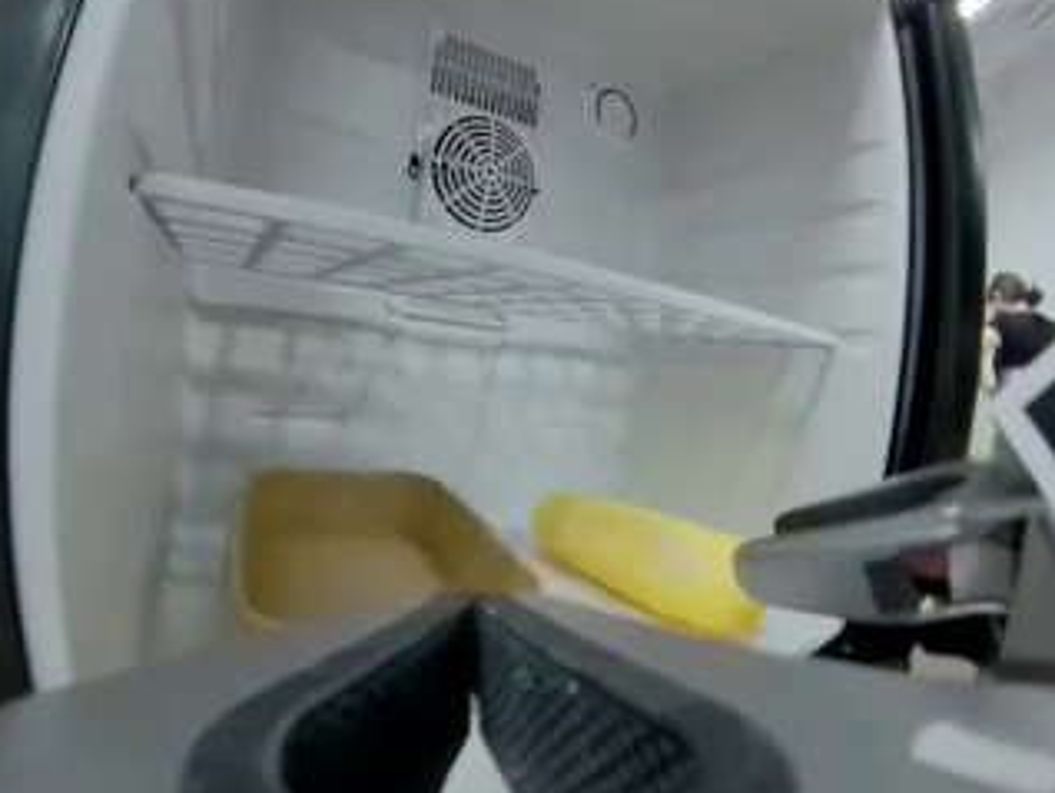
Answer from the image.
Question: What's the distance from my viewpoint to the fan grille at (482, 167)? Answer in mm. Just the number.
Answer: 337

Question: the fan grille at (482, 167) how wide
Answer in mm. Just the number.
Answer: 82

